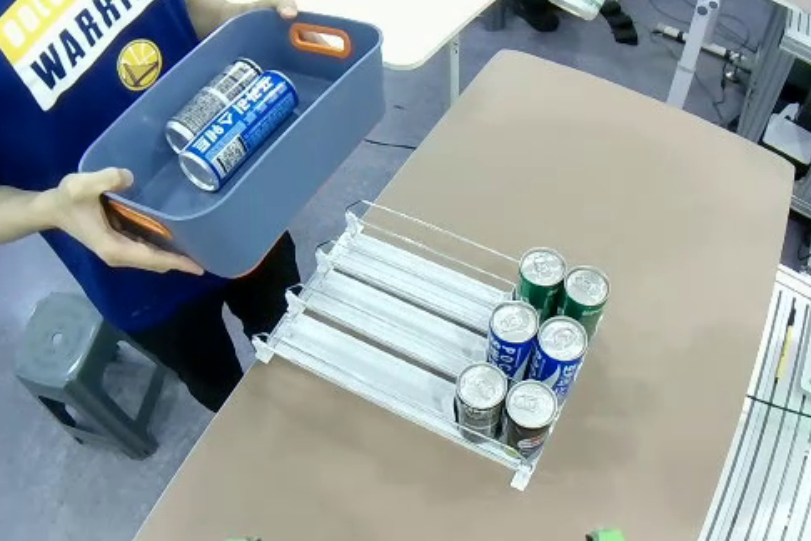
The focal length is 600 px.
Would pulling the dark can seen at 529,403 toward the blue can seen at 241,129 mean dragging it to the left in the image? Return JSON. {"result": "yes"}
Suppose the dark can seen at 529,403 and the blue can seen at 241,129 swapped positions. From the camera's view, which side of the blue can seen at 241,129 would the dark can seen at 529,403 sit on, right or left? Return JSON. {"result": "left"}
A vertical line starts at the photo's centre and slides sideways. To reach a side edge without ever crossing the blue bin seen at 226,229, which way should it slide, right or left? Return JSON. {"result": "right"}
